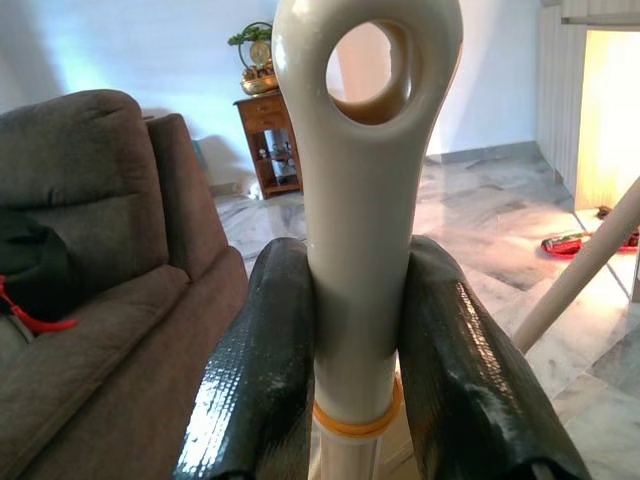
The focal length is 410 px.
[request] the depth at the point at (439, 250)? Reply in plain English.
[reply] Seen from the camera, the point at (439, 250) lies at a depth of 9.4 centimetres.
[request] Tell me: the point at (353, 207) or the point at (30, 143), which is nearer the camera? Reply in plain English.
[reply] Depth-wise, of the point at (353, 207) and the point at (30, 143), the nearer is the point at (353, 207).
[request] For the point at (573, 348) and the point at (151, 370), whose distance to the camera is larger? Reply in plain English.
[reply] Ranking the point at (573, 348) and the point at (151, 370) by depth, the farther comes out as the point at (573, 348).
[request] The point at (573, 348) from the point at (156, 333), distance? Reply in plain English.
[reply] Between the point at (573, 348) and the point at (156, 333), the distance is 106.5 centimetres.
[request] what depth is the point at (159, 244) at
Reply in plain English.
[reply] From the viewpoint of this photo, the point at (159, 244) is 88.4 centimetres away.
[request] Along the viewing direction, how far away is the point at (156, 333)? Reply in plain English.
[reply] In this image, the depth of the point at (156, 333) is roughly 81.0 centimetres.
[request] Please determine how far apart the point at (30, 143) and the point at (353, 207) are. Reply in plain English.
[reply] As the crow flies, the point at (30, 143) to the point at (353, 207) is 98.4 centimetres.
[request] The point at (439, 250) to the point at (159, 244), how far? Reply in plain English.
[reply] Between the point at (439, 250) and the point at (159, 244), the distance is 87.8 centimetres.
